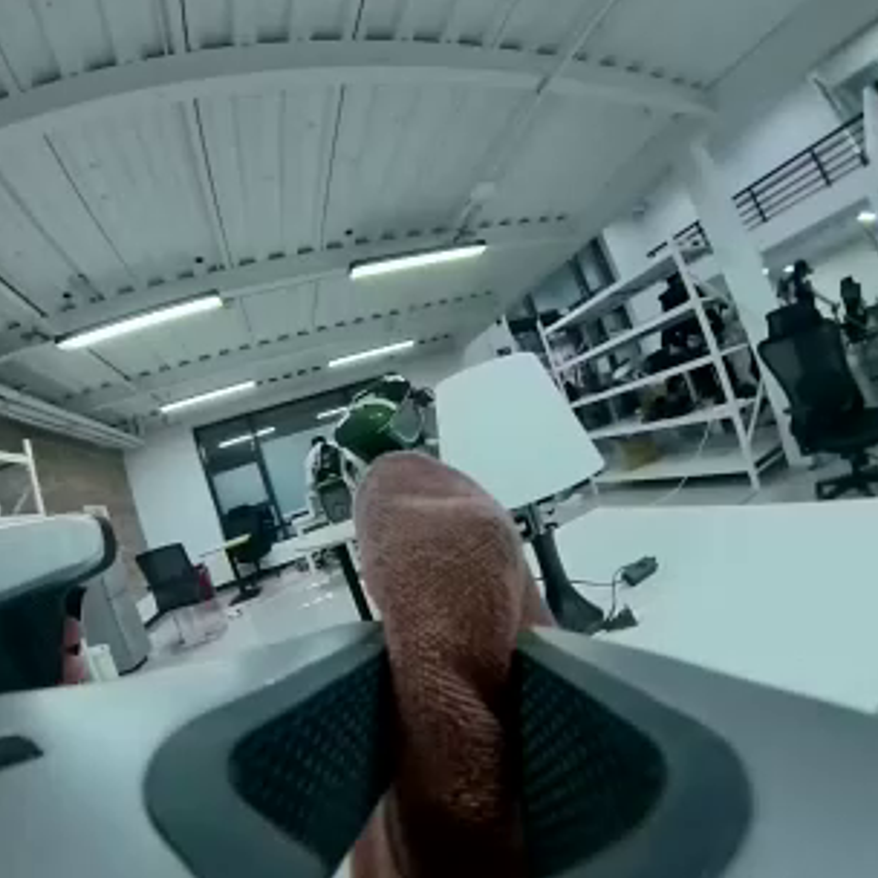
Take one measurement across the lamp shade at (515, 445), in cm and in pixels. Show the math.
Actual size ≈ 18.3 cm
Edges: (476, 367), (542, 499)
Apparent size = √((542 - 476)² + (499 - 367)²) = 148 px
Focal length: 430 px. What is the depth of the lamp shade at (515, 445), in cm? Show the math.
Distance = focal length × actual size / apparent size = 430 × 18.3 / 148 = 53.2 cm
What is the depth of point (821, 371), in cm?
204.3
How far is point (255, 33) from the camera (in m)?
1.401
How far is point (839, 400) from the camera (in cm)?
198.6
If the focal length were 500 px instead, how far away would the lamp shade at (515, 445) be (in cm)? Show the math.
Distance = focal length × actual size / apparent size = 500 × 18.3 / 148 = 61.8 cm
